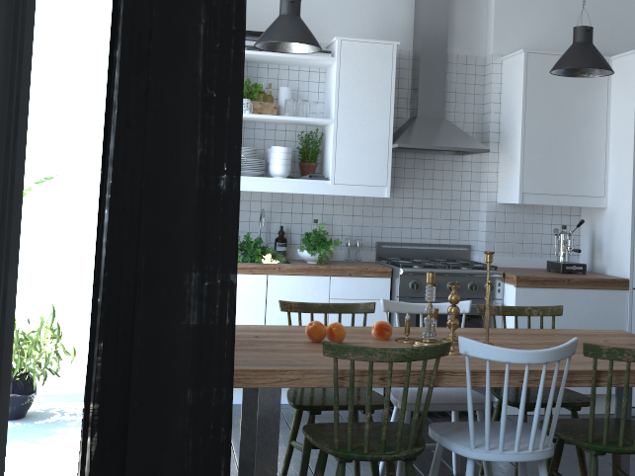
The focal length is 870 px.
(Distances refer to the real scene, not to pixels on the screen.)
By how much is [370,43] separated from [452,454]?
2.73 meters

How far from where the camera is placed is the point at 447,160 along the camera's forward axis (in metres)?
6.19

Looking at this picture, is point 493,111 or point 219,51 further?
point 493,111

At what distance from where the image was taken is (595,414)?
5.64 metres

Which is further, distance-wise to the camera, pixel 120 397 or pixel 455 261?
pixel 455 261

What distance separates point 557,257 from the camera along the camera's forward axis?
19.5 ft

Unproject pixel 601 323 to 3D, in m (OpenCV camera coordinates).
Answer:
(1.82, 0.55, 5.55)

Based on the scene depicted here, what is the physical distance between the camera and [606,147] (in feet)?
19.1

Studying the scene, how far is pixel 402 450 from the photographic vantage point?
3.10m

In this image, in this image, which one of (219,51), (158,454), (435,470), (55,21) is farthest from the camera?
(435,470)

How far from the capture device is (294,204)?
19.7 feet

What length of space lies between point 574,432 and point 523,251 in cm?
286

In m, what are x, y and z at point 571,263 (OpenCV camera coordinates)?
(1.70, 0.17, 5.80)

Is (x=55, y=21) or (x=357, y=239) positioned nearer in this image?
(x=55, y=21)

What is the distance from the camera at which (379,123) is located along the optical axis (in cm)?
570

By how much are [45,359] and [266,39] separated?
2.99 metres

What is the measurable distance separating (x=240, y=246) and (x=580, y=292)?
219 cm

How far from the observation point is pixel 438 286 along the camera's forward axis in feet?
18.2

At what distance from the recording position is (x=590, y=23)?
20.3ft

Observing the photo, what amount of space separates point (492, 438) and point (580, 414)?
259cm

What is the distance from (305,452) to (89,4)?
218 centimetres

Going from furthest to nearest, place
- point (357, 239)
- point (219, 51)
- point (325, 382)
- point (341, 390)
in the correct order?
1. point (357, 239)
2. point (341, 390)
3. point (325, 382)
4. point (219, 51)

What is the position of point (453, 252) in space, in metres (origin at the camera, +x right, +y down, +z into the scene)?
(0.97, 0.10, 6.21)
